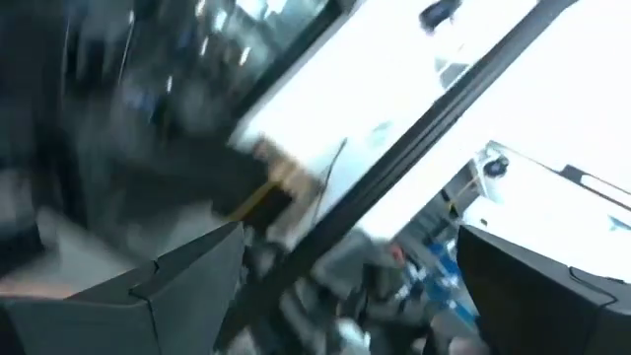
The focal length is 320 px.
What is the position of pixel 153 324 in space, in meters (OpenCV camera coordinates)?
(-0.031, 0.027, 0.060)

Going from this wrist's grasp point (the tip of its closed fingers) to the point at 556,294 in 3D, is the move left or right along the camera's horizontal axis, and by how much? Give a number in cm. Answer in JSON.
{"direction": "right", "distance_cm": 3.9}

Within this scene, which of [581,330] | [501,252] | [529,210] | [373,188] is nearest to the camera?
[581,330]

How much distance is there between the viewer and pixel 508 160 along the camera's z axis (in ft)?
9.355

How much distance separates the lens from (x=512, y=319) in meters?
0.078

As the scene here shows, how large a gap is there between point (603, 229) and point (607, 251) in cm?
21.5

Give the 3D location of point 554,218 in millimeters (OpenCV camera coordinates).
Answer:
(2115, 336, 2828)

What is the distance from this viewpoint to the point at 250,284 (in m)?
0.405

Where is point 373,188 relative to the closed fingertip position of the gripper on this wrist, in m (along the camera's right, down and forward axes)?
(0.061, -0.009, 0.306)

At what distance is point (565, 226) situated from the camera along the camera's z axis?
2812 mm

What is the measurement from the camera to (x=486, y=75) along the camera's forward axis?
0.415 meters

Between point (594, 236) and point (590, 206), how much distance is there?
0.902 ft

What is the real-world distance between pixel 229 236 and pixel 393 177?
0.351 metres

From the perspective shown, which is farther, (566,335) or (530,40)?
(530,40)

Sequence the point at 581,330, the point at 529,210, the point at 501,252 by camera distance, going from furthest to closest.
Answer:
1. the point at 529,210
2. the point at 501,252
3. the point at 581,330

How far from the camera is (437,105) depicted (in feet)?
1.366

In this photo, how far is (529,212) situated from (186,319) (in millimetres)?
3444

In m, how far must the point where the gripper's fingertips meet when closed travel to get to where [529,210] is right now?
3.387

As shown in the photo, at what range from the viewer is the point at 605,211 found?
2.681 metres

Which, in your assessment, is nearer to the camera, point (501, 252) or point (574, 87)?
point (501, 252)

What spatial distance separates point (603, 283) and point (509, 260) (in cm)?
1.8

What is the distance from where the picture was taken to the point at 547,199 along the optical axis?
2806 millimetres

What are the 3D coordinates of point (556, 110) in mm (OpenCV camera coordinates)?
(1866, -548, 2473)

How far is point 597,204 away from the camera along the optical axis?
268.4 centimetres

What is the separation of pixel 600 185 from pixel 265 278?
126.77 inches

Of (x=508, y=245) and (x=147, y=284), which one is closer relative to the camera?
(x=147, y=284)

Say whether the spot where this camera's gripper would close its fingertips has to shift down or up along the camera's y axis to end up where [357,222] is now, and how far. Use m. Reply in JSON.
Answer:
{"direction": "down", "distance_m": 0.037}
